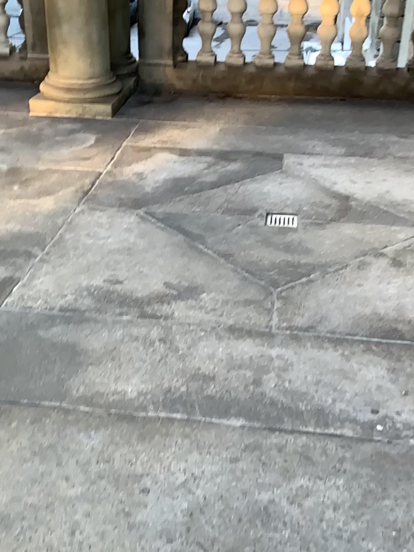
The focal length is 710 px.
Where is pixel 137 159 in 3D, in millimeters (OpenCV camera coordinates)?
(-393, -665, 4022)

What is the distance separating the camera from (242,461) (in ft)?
6.32

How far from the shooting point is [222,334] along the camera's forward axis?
2461 millimetres

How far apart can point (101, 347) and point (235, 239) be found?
38.3 inches

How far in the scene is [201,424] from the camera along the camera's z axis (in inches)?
80.6

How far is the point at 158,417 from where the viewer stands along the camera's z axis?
6.79ft

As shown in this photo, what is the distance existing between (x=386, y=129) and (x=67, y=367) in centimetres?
316

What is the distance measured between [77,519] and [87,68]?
12.1 feet

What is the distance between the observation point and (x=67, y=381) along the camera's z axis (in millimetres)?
2212

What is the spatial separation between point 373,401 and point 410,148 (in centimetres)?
253

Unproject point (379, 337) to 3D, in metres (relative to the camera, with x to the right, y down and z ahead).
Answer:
(0.59, 0.21, 2.47)

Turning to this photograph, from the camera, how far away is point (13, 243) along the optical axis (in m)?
3.05

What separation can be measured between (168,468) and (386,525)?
56 cm

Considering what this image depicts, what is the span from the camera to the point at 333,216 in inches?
133

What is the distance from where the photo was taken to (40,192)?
356cm

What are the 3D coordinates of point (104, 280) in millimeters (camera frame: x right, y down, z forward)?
(-401, 16, 2783)

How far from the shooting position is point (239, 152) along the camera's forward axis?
4174mm
